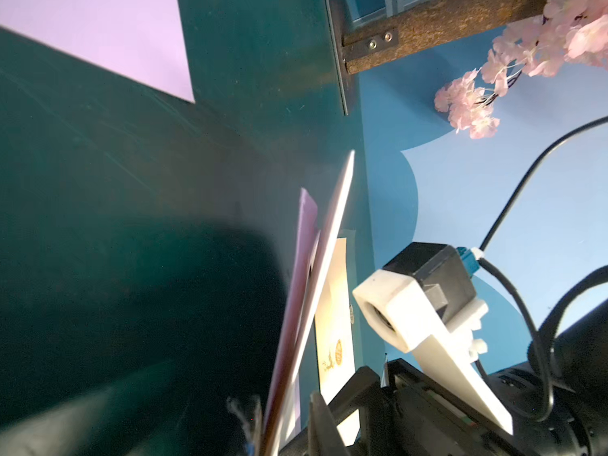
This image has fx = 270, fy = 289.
> How far laterally do the gripper fingers have to travel to be aligned with the metal base plate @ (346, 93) in m? Reply in plain English.
Should be 0.094 metres right.
